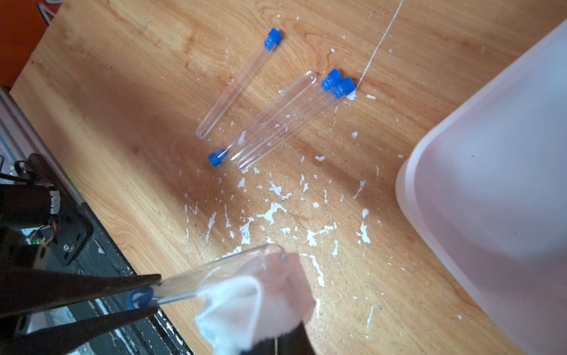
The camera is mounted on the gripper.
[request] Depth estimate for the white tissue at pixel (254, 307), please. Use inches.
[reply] approximately 2.9 inches
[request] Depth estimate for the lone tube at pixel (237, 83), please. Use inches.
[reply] approximately 10.4 inches
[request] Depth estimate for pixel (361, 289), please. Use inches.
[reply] approximately 8.0 inches
